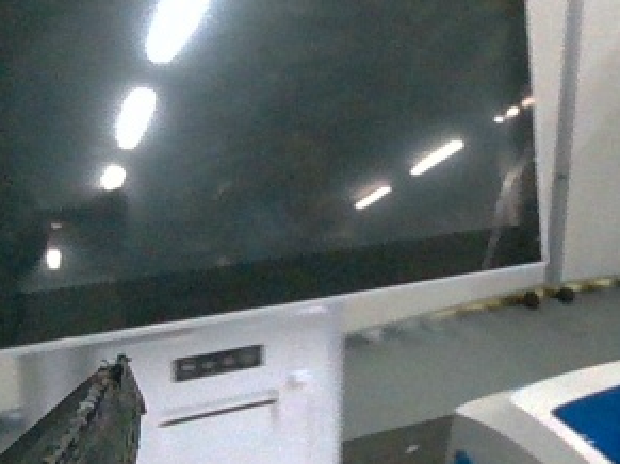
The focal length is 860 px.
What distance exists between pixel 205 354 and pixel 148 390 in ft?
0.106

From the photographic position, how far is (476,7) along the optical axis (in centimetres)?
43.2

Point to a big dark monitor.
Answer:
[135, 60]

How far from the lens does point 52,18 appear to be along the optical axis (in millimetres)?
355

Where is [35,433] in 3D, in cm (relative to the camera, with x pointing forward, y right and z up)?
(9.0, -2.7, -2.0)

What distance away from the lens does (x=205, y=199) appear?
38.3 cm

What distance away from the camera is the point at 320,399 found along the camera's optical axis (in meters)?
0.471

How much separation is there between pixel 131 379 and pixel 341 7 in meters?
0.328

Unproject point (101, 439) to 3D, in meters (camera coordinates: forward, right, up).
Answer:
(0.093, -0.021, -0.022)

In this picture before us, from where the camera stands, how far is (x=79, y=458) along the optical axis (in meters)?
0.087

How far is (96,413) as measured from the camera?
9.2cm

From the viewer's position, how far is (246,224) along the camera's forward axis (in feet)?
1.283

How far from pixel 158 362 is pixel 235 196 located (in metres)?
0.098

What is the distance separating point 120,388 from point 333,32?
0.328m

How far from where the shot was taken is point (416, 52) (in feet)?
1.376
